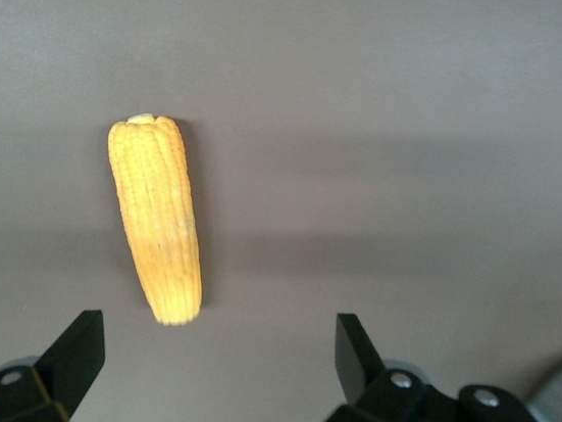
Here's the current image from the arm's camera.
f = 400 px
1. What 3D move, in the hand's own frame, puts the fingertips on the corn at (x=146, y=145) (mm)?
54 mm to the left, 70 mm up, 98 mm forward
